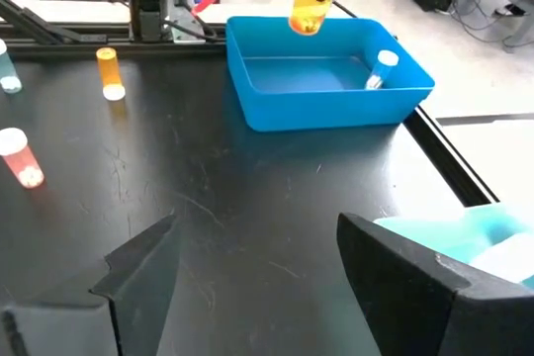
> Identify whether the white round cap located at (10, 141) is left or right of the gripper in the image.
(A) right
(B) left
B
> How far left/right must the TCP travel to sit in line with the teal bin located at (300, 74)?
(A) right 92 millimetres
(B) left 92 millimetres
A
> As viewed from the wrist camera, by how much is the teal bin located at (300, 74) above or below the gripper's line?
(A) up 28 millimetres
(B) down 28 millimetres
A
